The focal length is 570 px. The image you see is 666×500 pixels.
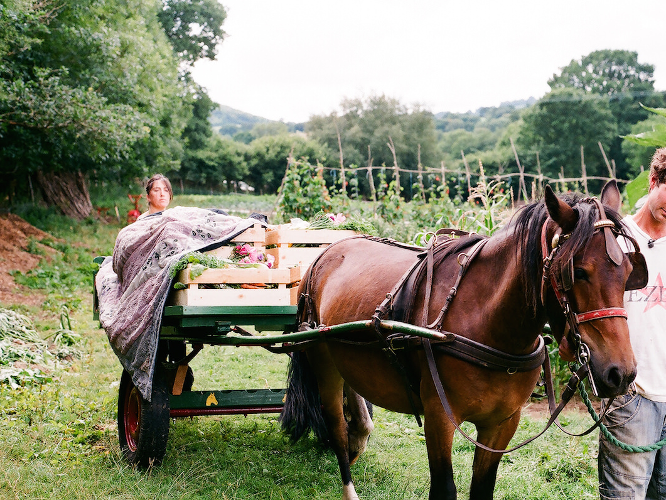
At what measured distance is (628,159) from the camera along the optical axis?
3851 centimetres

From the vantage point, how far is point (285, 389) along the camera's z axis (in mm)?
4270

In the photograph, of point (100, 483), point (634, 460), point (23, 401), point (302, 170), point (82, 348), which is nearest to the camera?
point (634, 460)

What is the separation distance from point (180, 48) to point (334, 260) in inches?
1299

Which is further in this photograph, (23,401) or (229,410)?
(23,401)

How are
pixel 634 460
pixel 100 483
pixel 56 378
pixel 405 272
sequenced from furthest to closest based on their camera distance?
pixel 56 378 > pixel 100 483 > pixel 405 272 > pixel 634 460

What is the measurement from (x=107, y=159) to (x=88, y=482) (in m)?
14.1

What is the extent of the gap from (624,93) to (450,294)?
54.9 meters

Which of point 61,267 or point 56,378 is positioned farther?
point 61,267

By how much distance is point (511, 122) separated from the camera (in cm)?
6885

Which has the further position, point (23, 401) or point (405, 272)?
point (23, 401)

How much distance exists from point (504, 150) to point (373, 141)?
573 inches

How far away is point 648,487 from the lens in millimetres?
2596

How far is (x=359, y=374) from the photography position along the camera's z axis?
10.4 ft

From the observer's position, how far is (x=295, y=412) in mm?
3976

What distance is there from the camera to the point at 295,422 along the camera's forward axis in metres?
4.01

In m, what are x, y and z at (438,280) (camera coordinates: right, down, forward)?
(0.49, 0.14, 2.66)

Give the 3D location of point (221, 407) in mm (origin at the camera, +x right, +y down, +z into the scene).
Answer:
(-801, 1129, 4122)

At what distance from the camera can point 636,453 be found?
2435mm

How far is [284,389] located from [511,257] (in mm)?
2461

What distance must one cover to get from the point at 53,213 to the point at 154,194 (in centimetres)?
1492

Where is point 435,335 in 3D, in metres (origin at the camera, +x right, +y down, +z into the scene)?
(0.43, 0.36, 2.38)

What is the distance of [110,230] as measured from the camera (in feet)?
60.6
